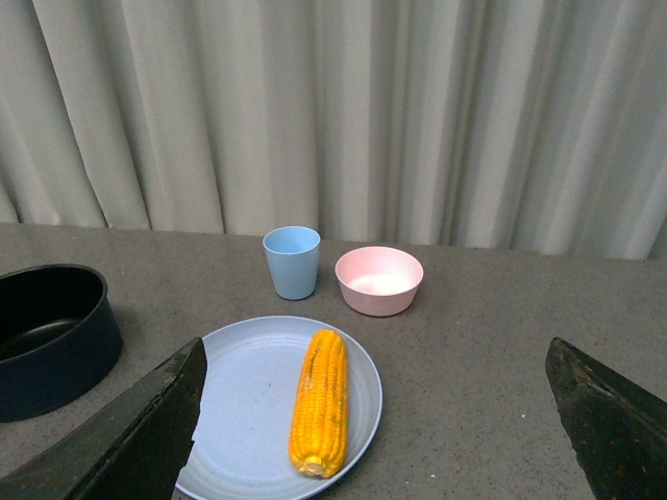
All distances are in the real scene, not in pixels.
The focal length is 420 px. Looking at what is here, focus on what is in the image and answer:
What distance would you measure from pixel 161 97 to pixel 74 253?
0.997ft

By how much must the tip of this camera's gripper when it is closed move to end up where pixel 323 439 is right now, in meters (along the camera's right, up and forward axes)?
(-0.016, -0.129, 0.239)

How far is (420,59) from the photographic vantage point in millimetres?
597

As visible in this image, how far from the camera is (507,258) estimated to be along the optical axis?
2.201ft

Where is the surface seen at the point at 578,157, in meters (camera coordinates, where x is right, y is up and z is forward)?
(0.367, 0.146, 0.617)

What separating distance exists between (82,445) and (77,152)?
800mm

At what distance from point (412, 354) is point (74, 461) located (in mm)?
448

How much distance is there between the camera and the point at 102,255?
2.257 ft

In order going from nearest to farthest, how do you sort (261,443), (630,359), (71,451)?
(71,451)
(261,443)
(630,359)

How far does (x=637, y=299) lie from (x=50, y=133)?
943 mm

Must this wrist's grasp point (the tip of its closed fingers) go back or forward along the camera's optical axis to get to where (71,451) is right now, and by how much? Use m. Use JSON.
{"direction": "back", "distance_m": 0.036}

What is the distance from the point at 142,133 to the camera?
0.687m

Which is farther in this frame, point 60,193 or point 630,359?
point 60,193

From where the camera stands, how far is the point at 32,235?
75.3cm

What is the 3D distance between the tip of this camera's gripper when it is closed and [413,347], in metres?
0.411

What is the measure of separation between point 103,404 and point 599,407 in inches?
18.54

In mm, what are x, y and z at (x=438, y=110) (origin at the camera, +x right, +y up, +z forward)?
(154, 214, 613)

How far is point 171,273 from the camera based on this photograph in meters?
0.639

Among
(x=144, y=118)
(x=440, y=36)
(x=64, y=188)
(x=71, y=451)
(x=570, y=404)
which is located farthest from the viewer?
(x=64, y=188)

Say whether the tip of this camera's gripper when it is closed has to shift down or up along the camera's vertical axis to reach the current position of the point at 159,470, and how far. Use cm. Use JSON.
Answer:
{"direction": "down", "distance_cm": 1.9}

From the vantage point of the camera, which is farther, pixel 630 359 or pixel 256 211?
pixel 256 211

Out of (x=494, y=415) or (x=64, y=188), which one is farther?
(x=64, y=188)

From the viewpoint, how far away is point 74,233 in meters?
0.754

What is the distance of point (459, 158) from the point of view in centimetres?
66.9

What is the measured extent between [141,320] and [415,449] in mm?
380

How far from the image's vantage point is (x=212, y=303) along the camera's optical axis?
573 millimetres

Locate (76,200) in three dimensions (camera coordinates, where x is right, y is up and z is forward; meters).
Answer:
(-0.474, 0.101, 0.758)
